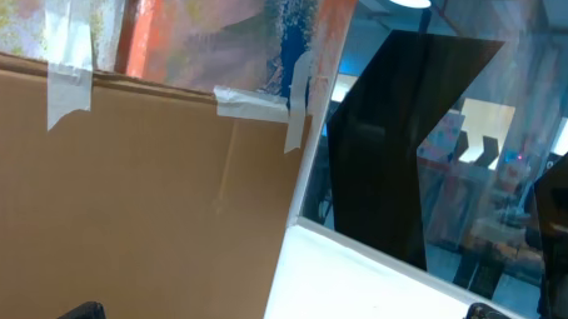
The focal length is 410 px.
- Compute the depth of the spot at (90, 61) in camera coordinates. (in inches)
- 18.8 in
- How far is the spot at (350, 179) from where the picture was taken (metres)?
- 0.853 m
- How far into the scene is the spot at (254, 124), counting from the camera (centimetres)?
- 72.2 cm
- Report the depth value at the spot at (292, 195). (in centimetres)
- 87.6 cm
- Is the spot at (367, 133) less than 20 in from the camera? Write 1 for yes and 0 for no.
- 0
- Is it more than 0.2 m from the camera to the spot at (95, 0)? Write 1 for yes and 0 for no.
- 1
